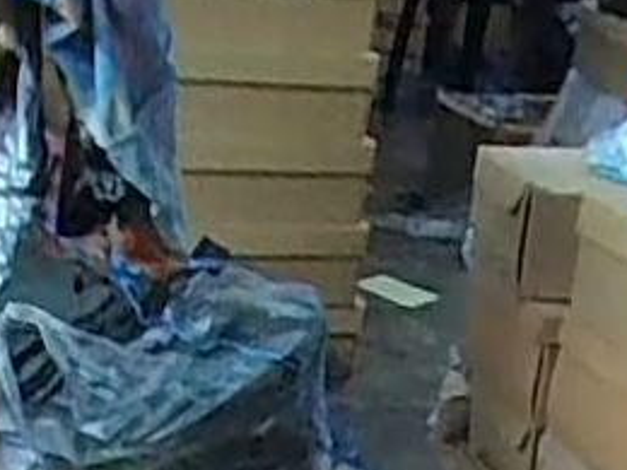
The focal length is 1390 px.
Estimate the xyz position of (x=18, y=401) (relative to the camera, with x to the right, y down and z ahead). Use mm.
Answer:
(-327, 184, 1511)

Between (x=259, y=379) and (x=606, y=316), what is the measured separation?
1.838 feet

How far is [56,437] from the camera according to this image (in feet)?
4.956

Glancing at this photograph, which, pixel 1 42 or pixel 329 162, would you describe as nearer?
pixel 1 42

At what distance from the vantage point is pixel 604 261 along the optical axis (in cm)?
104.5

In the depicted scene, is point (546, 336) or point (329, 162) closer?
point (546, 336)

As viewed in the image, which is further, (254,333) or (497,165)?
(254,333)

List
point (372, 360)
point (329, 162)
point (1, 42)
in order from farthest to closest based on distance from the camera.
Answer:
point (372, 360)
point (329, 162)
point (1, 42)

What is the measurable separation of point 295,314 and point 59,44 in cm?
83.9

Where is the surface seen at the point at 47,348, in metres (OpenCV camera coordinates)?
(-0.297, 0.126, 1.525)

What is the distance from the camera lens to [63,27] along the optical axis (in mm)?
796

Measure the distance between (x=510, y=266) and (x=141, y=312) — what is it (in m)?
0.475

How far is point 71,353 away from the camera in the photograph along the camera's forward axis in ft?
5.024

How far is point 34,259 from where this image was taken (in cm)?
163.3

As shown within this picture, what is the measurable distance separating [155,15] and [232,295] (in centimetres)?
81.2

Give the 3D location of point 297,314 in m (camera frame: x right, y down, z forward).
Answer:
(-0.018, 0.093, 1.615)

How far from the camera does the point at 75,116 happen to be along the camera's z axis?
84.9cm

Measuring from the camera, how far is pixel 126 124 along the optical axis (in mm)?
823

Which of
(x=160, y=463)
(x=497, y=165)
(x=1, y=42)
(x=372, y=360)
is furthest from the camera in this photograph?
(x=372, y=360)

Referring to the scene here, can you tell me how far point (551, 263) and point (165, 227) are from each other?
42.1 centimetres

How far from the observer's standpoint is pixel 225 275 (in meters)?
1.666

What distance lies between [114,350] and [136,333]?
0.033 m

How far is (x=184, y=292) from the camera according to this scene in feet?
5.207
